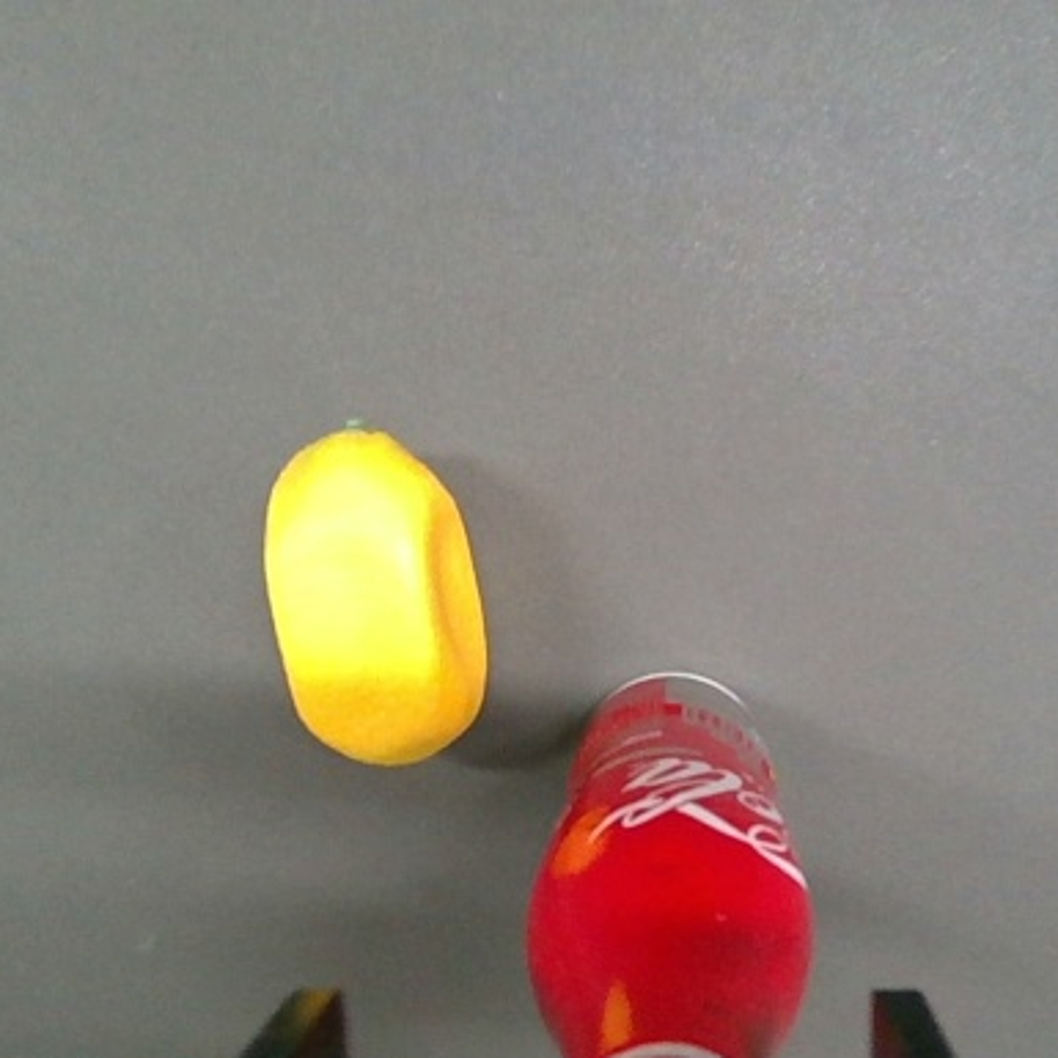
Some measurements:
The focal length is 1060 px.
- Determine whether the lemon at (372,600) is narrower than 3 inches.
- Yes.
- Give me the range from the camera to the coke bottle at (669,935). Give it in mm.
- 141 millimeters.
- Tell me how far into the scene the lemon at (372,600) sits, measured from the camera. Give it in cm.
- 23.2 centimeters.
